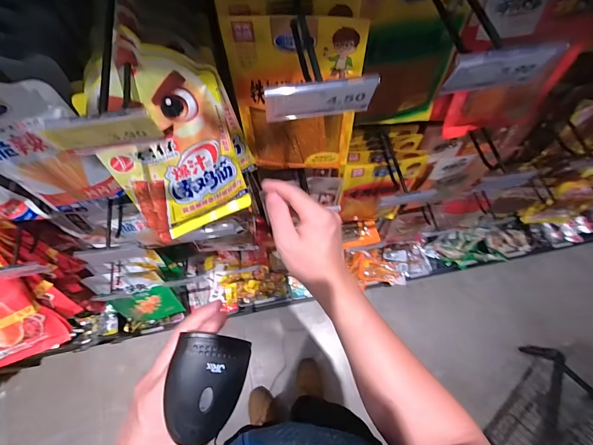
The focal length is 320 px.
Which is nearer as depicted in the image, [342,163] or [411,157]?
[342,163]

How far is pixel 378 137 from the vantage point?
67.7 centimetres

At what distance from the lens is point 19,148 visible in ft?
1.300

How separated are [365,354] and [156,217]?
355mm

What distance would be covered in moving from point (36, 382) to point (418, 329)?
5.932ft

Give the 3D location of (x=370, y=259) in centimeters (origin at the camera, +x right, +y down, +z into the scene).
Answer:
(31.2, 15.7, 135.2)

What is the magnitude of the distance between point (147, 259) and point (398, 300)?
1266mm

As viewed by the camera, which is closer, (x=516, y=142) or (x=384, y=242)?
(x=516, y=142)

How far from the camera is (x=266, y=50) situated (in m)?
0.386

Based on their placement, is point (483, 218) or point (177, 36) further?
point (483, 218)

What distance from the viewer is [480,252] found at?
54.34 inches

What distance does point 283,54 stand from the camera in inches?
15.32

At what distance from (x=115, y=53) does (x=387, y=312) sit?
169.5cm

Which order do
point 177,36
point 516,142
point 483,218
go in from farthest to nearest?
point 483,218 → point 516,142 → point 177,36

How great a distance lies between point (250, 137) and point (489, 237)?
4.382ft

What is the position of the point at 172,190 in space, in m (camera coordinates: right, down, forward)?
(-0.179, -0.046, 0.463)

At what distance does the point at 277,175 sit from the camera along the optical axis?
739 mm

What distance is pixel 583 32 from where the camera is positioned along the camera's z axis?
1.468ft

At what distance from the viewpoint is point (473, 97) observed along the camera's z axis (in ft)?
1.778

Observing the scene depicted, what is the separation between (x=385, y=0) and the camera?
410 mm

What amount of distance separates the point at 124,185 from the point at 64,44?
0.600ft

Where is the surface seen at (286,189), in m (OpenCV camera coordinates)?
(-0.012, -0.038, 0.373)

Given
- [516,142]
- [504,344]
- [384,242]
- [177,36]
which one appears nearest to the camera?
[177,36]
